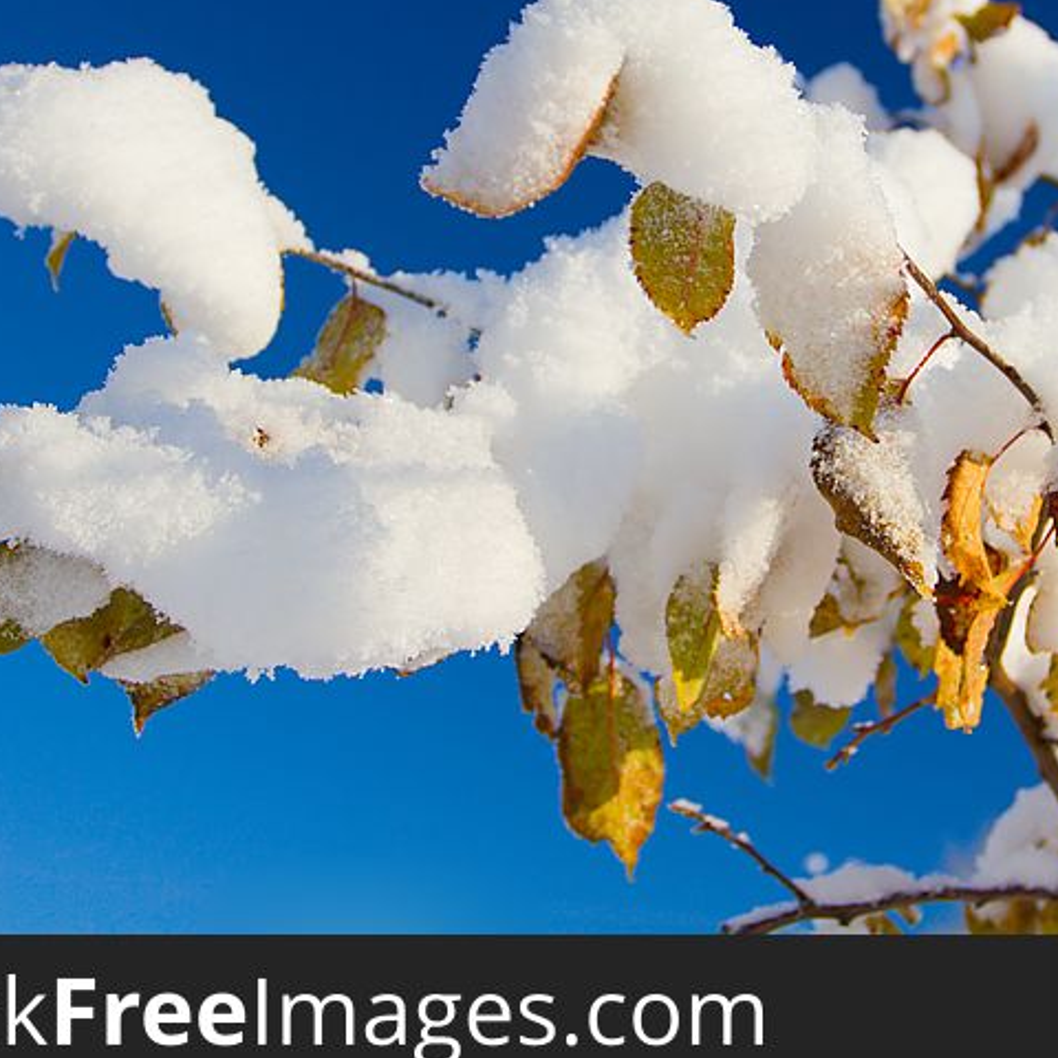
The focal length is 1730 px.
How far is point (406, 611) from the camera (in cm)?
30.6
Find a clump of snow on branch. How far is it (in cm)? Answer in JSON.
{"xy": [133, 186], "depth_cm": 32.5}
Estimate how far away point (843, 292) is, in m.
0.306
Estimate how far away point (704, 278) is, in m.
0.309
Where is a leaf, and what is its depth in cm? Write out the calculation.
Pixel: (611, 763)
Endpoints: (609, 664), (631, 876)
Apparent span = √((631 - 609)² + (876 - 664)²) = 213 px
True span ≈ 5.0 cm
Depth = focal length · true span / apparent span = 1730 · 5.0 / 213 = 40.6 cm
